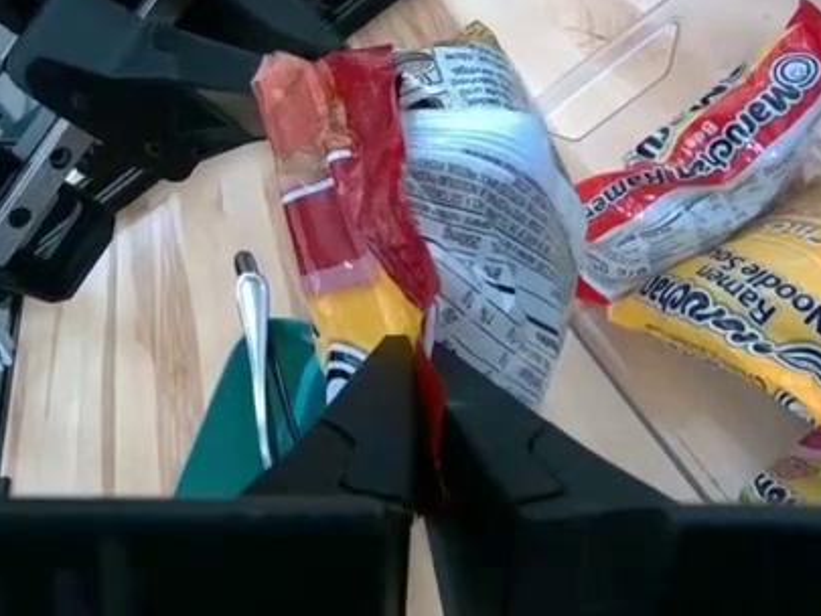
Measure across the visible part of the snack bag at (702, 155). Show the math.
Physical span ~ 4.9 cm
Endpoints: (674, 120), (752, 216)
Apparent span = sqrt((752 - 674)**2 + (216 - 120)**2) = 124 px
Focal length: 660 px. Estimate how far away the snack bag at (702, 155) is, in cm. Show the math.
Distance from the camera = focal length * physical span / apparent span = 660 * 4.9 / 124 = 26.1 cm
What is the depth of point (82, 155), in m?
0.186
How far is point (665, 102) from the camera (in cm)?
38.7
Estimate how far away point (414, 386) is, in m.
0.086
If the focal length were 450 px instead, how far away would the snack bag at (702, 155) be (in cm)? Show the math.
Distance from the camera = focal length * physical span / apparent span = 450 * 4.9 / 124 = 17.8 cm
